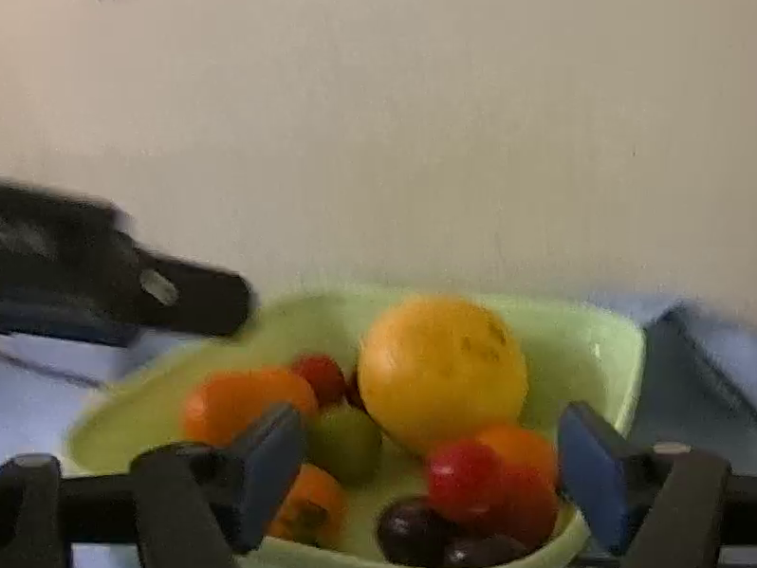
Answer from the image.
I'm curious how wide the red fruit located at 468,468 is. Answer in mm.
21 mm

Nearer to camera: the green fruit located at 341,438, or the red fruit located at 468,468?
The red fruit

